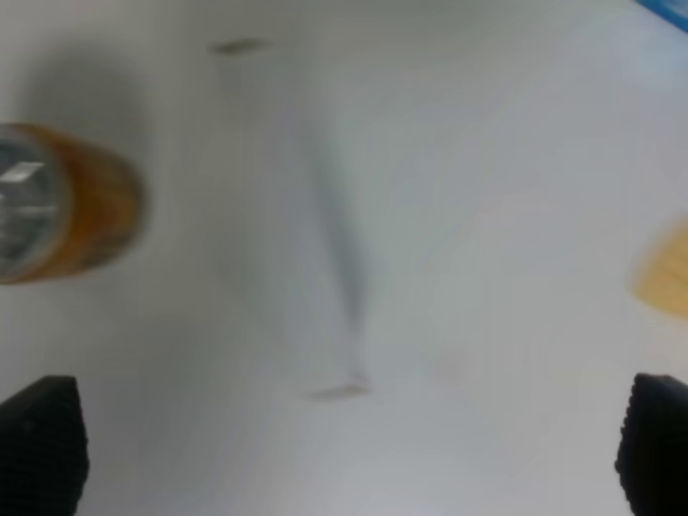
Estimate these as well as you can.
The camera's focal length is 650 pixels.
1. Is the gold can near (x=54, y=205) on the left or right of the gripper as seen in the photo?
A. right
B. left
B. left
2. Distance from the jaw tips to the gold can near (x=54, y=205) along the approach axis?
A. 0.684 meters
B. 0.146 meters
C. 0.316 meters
B. 0.146 meters
